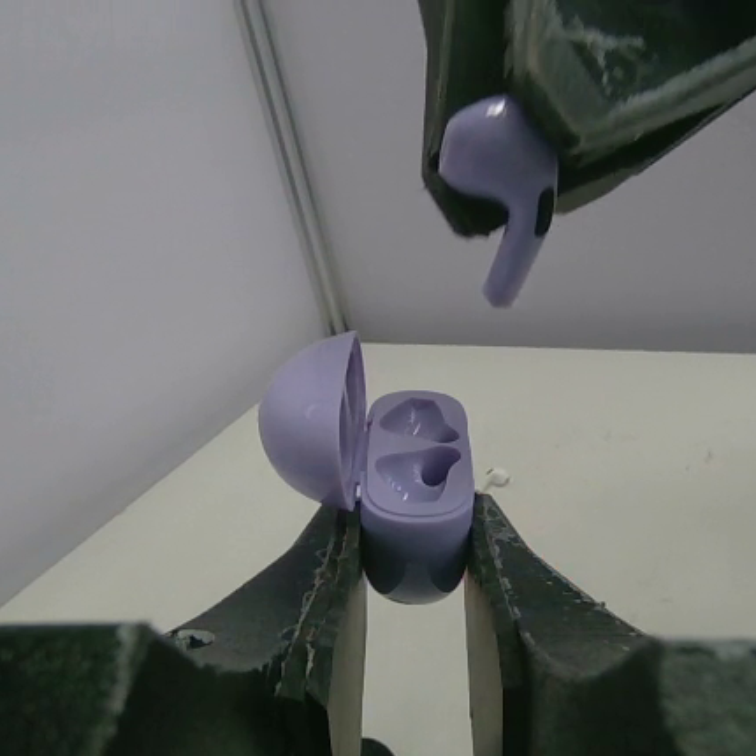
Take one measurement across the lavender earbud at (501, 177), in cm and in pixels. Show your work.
True size ≈ 2.5 cm
Edges: (474, 104), (534, 262)
Size in pixels = √((534 - 474)² + (262 - 104)²) = 169 px
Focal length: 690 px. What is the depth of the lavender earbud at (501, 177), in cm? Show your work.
Distance from the camera = focal length · true size / size in pixels = 690 · 2.5 / 169 = 10.2 cm
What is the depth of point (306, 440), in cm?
11.5
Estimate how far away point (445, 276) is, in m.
0.903
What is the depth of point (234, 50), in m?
0.818
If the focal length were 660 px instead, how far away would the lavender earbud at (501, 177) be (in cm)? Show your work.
Distance from the camera = focal length · true size / size in pixels = 660 · 2.5 / 169 = 9.8 cm
